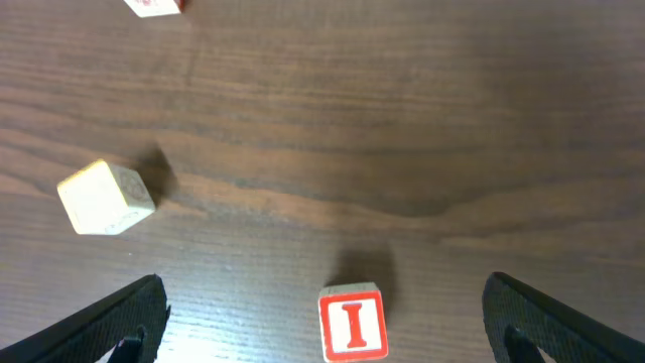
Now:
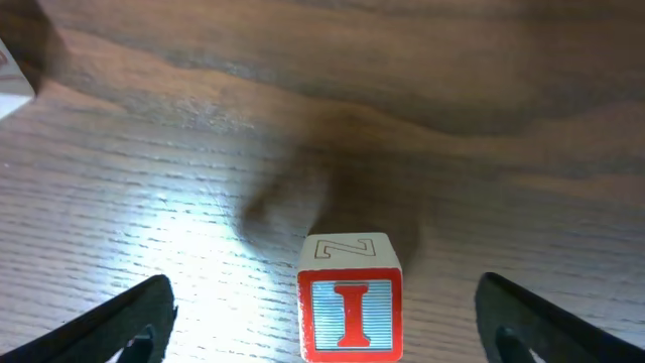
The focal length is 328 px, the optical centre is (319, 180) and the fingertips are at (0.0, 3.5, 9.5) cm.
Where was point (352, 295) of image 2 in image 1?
[353, 312]
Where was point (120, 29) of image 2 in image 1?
[210, 170]
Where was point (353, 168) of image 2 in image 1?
[349, 242]
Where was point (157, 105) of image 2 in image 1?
[228, 211]
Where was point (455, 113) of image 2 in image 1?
[406, 204]
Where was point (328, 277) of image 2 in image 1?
[337, 301]
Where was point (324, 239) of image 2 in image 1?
[334, 288]
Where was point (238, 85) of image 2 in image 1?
[277, 196]
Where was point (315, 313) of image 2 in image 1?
[331, 325]
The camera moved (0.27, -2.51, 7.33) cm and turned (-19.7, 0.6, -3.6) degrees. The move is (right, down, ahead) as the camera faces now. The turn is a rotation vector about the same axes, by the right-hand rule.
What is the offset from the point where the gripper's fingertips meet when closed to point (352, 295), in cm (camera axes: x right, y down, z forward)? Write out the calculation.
In image 1: (353, 312)
Lens distortion: small
Without the rotation = (353, 312) rotated by (19.7, -0.6, 3.6) degrees = (343, 194)
Parallax in y = 194 - 295 = -101 px
Pixels from centre = 194 - 180 = 14 px
Depth = (focal length * move down - pixels from centre * move ahead) / parallax = (328 * (-2.51) - 14 * 7.33) / (-101) = (-823.28 - 102.62) / (-101) = -925.9 / (-101) = 9.2 cm
Right of the camera = (x - centre x) * depth / focal length = (352 - 319) * 9.2 / 328 = 0.9 cm
Down from the camera = (y - centre y) * depth / focal length = (295 - 180) * 9.2 / 328 = 3.2 cm
Offset = (right, down, depth) - fingertips = (0.9, 3.2, 9.2) - (0.0, 3.5, 9.5) = (0.9, -0.3, -0.3) cm
Between the fingers? yes
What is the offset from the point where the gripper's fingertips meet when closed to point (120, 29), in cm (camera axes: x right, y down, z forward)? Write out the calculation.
In image 1: (210, 170)
Lens distortion: small
Without the rotation = (210, 170) rotated by (19.7, -0.6, 3.6) degrees = (202, 43)
Parallax in x = 202 - 120 = 82 px
Pixels from centre = 202 - 319 = -117 px
Depth = (focal length * move right - pixels from centre * move ahead) / parallax = (328 * 0.27 - (-117) * 7.33) / 82 = (88.56 - (-857.61)) / 82 = 946.17 / 82 = 11.5 cm
Right of the camera = (x - centre x) * depth / focal length = (120 - 319) * 11.5 / 328 = -7.0 cm
Down from the camera = (y - centre y) * depth / focal length = (29 - 180) * 11.5 / 328 = -5.3 cm
Offset = (right, down, depth) - fingertips = (-7.0, -5.3, 11.5) - (0.0, 3.5, 9.5) = (-7.0, -8.8, 2.0) cm
Between the fingers? no
